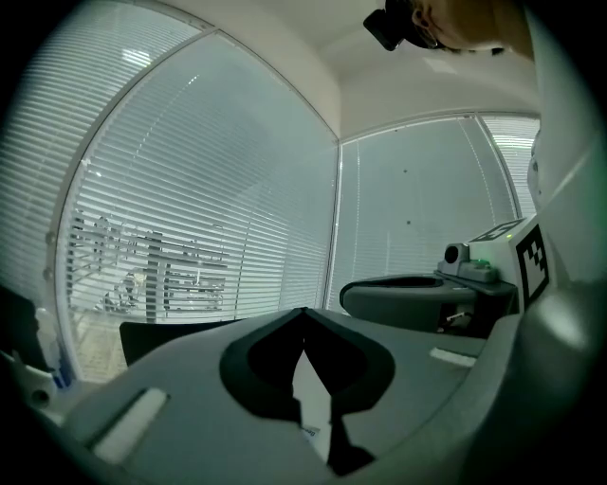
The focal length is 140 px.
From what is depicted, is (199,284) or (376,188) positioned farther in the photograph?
(376,188)

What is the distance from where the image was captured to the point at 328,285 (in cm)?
93.1

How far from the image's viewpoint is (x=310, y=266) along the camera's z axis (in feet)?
2.605

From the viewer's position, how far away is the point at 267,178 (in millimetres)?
569

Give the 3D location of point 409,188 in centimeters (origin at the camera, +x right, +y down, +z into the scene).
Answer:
(66.3, -32.9, 75.6)

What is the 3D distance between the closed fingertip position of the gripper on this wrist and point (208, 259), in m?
0.418

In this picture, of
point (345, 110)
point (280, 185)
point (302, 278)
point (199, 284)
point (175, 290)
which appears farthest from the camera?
point (345, 110)

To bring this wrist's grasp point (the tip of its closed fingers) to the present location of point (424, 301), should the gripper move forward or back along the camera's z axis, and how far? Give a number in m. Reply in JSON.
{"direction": "back", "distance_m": 0.044}

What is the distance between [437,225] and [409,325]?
88.4cm

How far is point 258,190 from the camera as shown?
1.756 ft

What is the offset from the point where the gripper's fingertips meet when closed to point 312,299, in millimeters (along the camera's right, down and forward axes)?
(42, 302, 700)

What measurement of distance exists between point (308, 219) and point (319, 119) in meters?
0.810

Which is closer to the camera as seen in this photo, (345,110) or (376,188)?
(376,188)

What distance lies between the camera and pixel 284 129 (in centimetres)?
63.1

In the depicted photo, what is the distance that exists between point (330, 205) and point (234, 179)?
0.672m

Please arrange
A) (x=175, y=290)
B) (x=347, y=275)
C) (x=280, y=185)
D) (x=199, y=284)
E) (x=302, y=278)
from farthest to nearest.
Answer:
(x=347, y=275) → (x=302, y=278) → (x=280, y=185) → (x=199, y=284) → (x=175, y=290)

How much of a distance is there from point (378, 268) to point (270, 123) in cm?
97.1

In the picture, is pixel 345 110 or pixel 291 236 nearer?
pixel 291 236

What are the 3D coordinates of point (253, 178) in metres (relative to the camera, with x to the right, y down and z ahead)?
(-0.196, -0.241, 0.516)

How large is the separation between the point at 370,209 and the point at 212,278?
3.068ft

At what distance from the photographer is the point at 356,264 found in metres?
0.873

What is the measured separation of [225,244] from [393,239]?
2.805ft

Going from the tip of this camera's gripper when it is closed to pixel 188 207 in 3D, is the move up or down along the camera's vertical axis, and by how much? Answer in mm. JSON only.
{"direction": "up", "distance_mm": 147}

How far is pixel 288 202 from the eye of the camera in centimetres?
66.6

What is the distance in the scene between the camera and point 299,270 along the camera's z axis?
720 mm

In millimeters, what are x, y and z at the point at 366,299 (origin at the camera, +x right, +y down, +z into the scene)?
(42, 40, 87)

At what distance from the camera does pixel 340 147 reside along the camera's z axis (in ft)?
3.708
